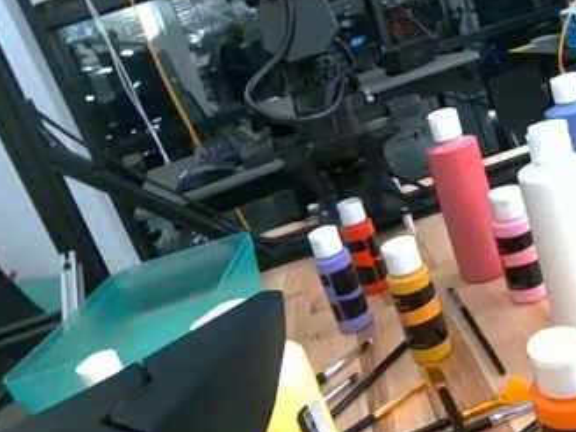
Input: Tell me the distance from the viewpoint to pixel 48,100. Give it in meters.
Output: 3.639
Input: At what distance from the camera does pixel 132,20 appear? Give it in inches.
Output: 133.7
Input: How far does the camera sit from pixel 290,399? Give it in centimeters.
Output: 22.9
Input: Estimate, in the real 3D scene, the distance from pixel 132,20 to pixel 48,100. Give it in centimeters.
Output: 71.6
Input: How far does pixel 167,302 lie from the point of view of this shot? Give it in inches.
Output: 29.6
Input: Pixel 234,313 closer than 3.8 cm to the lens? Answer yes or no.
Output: No.
